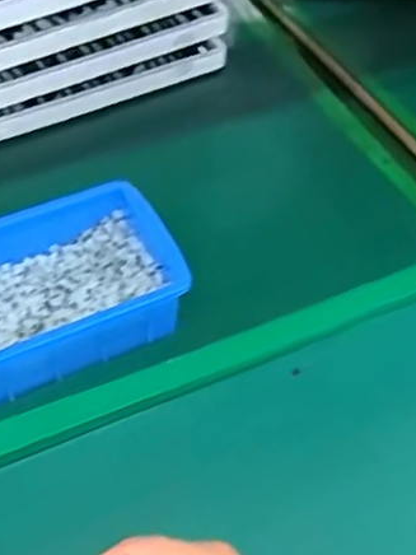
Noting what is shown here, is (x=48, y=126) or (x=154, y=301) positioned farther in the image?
(x=48, y=126)

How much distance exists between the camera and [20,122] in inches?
22.56

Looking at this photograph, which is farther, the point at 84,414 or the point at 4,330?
the point at 84,414

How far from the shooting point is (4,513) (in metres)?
0.483

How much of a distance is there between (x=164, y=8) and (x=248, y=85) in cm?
10.1

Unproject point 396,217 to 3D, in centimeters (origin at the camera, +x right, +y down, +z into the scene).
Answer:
(13.8, -4.4, 56.5)

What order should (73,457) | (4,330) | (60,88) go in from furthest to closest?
(60,88)
(73,457)
(4,330)

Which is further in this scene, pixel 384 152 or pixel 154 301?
pixel 384 152

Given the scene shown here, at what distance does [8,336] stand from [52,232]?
0.083 m

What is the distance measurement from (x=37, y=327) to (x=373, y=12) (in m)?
0.436

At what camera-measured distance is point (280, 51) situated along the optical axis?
657 millimetres

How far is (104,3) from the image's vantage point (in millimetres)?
565

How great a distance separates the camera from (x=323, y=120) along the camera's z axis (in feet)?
1.992

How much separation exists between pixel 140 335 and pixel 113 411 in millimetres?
106

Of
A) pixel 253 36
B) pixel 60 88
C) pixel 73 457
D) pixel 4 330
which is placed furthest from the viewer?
pixel 253 36

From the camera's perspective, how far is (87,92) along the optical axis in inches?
23.54

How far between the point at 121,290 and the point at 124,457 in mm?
141

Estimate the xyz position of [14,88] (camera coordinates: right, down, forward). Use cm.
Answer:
(-14.4, -14.0, 55.8)

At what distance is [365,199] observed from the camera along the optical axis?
0.581m

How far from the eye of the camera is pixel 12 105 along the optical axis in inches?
22.43

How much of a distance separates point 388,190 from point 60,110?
258 millimetres

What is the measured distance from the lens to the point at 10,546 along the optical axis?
19.08 inches

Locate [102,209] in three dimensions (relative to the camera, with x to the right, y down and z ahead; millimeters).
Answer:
(-69, -44, 493)
